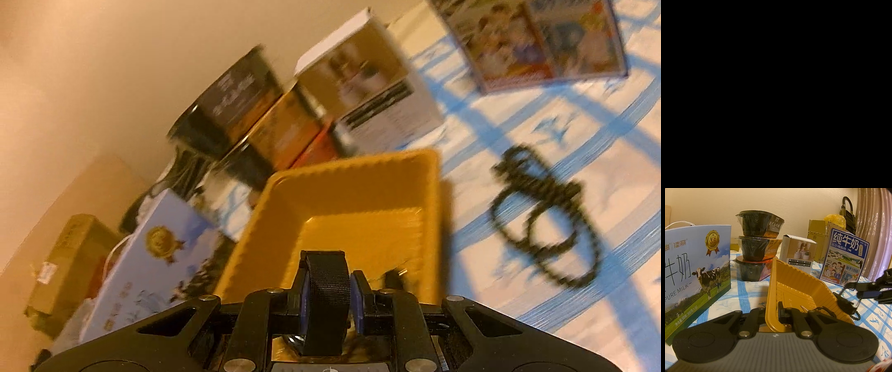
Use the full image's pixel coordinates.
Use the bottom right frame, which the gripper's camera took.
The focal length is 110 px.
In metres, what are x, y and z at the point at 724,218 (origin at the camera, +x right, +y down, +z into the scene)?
(-0.537, -0.626, 0.893)

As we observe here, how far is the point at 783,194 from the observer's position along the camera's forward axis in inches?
37.33

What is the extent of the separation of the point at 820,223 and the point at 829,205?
30.53 inches

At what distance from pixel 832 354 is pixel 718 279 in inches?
11.23

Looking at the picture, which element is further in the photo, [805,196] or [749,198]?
[805,196]

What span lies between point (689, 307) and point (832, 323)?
0.818ft

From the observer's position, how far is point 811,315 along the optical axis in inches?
3.26

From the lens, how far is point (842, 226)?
1.109 meters

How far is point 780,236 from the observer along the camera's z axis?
3.962 ft

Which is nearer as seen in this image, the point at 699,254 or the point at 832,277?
the point at 699,254

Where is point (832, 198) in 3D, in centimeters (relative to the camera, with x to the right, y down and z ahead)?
(91.0, -124.7, 112.8)

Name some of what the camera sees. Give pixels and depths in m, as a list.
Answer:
- white carton (798, 251): 0.435 m

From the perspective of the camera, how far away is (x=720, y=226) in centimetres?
20.9

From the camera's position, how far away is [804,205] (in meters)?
1.078

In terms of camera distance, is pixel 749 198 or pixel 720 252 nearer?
pixel 720 252

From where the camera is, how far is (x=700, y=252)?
0.568 feet

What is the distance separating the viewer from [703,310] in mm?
211

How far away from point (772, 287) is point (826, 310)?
173 mm
